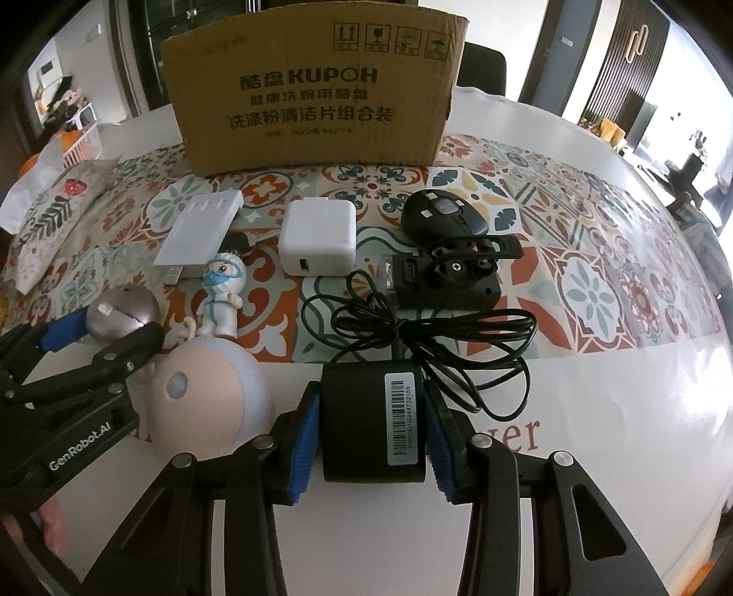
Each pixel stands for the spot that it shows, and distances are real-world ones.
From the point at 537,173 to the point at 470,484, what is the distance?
0.34 metres

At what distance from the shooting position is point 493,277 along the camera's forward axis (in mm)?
151

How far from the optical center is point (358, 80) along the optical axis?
5.93 inches

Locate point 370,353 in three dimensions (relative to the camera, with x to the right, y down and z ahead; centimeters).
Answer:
(0.0, 2.0, 15.0)

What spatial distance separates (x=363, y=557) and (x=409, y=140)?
0.933ft

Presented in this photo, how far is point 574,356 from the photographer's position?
0.16 meters

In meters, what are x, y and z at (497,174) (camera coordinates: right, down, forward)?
(0.133, -0.149, 0.250)

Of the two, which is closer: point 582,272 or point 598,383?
point 598,383

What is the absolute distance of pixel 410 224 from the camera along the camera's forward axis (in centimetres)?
17.4

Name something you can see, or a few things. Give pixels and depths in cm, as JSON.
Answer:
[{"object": "black power adapter", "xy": [373, 422], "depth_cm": 10.3}, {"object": "cardboard box", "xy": [316, 87], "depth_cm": 15.4}, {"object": "pink round lamp", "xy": [206, 404], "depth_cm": 9.9}, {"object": "black clip mount", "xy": [451, 275], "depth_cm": 14.3}]

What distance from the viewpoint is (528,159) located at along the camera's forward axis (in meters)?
0.28

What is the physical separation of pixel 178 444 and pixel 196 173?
0.24m

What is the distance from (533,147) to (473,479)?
436 millimetres

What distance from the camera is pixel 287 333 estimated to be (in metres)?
0.15

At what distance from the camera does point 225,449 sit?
95 mm

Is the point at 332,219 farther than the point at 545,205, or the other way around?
the point at 545,205

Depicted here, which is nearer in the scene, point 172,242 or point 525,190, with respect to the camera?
point 172,242

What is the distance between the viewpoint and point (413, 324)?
13.0 centimetres
